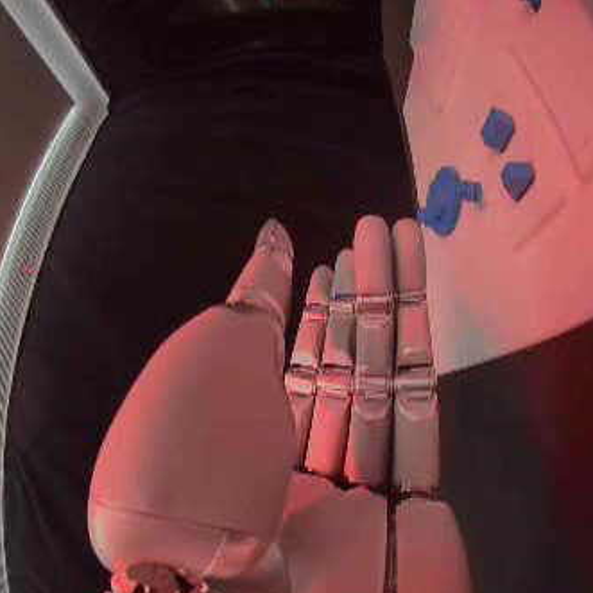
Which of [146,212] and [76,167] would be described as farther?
[76,167]

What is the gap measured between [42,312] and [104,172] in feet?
2.358

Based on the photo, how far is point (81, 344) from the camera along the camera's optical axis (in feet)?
2.338

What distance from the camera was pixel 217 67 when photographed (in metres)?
1.044

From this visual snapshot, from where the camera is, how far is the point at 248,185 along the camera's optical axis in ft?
2.462

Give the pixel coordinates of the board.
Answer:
[540, 111]

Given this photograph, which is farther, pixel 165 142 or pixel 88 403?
pixel 165 142

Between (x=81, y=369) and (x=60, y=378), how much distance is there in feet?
0.601

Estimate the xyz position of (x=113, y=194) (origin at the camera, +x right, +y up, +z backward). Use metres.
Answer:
(-0.858, 0.426, -0.923)

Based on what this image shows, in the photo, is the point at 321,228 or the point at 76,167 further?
the point at 76,167

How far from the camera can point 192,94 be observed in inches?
39.86

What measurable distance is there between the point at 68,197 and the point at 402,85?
1771mm

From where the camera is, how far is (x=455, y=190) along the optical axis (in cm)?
21.5

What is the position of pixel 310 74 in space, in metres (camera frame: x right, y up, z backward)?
(0.085, 0.740, -0.873)

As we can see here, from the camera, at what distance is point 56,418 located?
2.088 ft

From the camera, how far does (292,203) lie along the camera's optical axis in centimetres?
70.0

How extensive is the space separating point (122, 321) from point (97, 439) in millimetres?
358

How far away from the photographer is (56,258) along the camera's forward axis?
91.5cm
